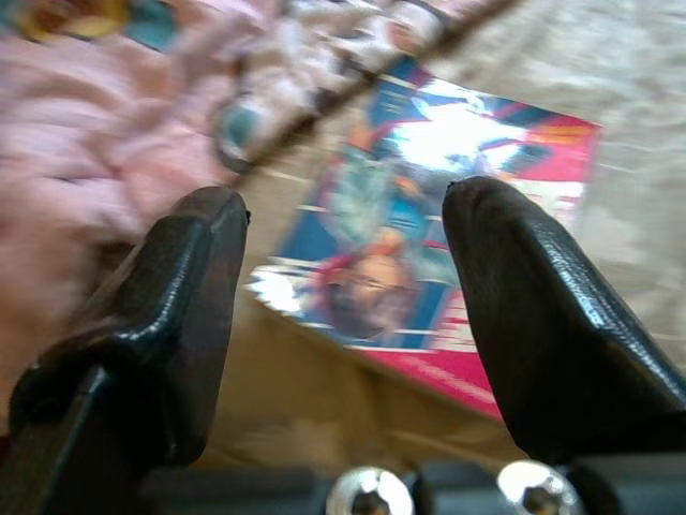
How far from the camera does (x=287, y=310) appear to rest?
0.212 m

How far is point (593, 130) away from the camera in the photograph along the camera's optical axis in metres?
0.280

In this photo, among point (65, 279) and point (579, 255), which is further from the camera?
point (65, 279)

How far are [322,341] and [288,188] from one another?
10.1 centimetres

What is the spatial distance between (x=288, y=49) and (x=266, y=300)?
0.195 meters

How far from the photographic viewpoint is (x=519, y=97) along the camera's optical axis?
0.310 m

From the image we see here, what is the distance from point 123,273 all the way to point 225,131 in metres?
0.238

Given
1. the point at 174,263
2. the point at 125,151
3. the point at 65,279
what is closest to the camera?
the point at 174,263

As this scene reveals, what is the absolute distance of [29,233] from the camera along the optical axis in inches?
7.78

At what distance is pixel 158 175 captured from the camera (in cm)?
26.1

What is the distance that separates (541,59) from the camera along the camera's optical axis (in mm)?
332

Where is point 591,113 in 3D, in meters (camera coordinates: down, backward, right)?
(-0.101, -0.304, 0.182)

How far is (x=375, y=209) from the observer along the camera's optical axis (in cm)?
25.3

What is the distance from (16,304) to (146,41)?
197 millimetres

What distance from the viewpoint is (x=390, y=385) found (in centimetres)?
22.2

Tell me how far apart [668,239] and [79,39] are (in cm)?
39.8

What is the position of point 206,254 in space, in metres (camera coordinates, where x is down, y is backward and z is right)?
(0.000, -0.066, -0.020)

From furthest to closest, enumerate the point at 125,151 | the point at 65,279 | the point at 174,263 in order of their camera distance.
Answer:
the point at 125,151
the point at 65,279
the point at 174,263

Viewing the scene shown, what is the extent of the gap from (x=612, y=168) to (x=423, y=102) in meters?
0.132

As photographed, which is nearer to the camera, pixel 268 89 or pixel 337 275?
pixel 337 275

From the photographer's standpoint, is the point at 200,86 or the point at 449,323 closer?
the point at 449,323

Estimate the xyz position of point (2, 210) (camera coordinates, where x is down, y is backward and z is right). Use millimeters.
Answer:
(-20, -202, -159)

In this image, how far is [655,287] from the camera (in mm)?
236
